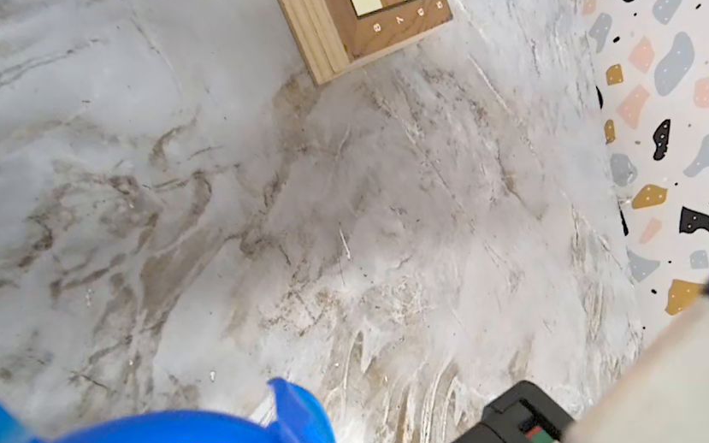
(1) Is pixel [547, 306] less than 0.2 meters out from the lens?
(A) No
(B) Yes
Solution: (A) No
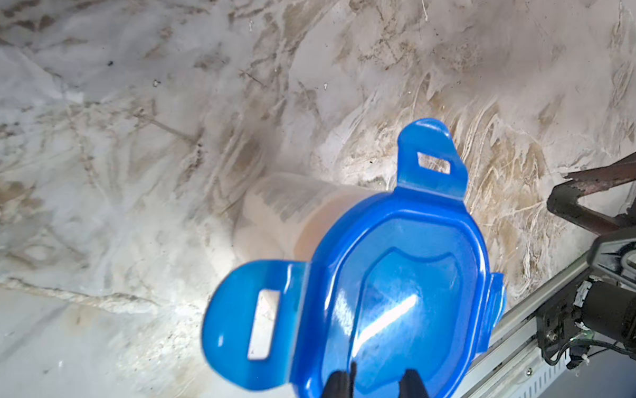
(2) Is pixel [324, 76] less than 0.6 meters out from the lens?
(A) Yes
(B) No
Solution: (A) Yes
